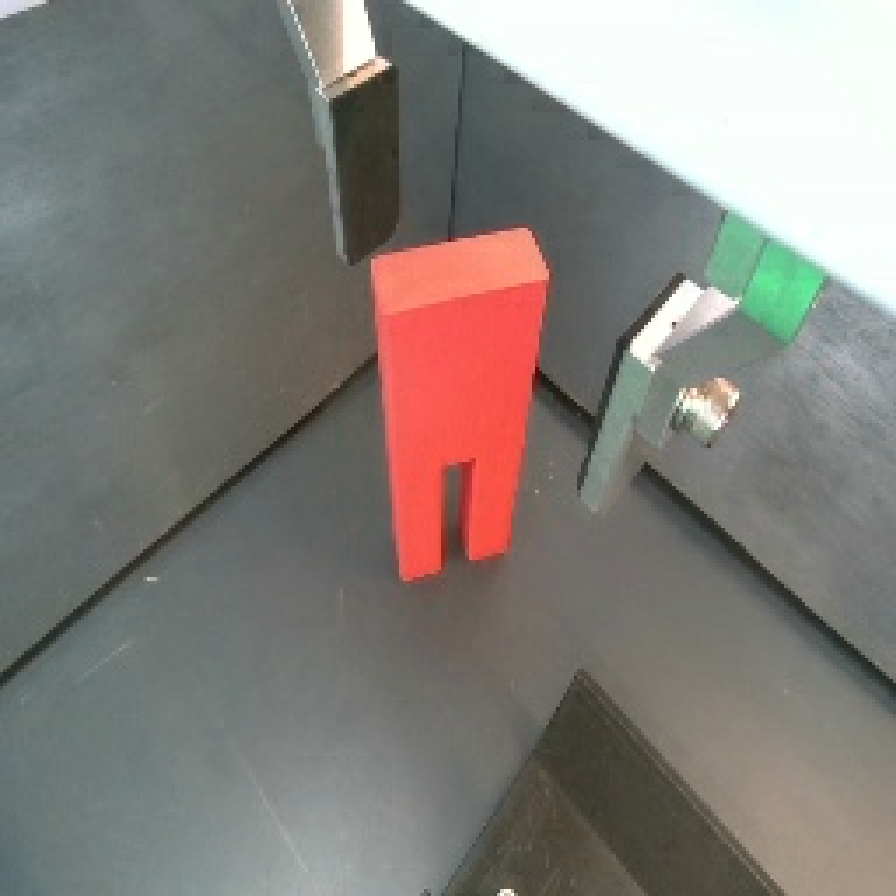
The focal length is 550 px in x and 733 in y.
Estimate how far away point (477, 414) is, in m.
0.24
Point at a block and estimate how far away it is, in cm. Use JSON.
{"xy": [460, 323], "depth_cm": 20.3}
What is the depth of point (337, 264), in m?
0.37
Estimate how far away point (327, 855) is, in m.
0.25
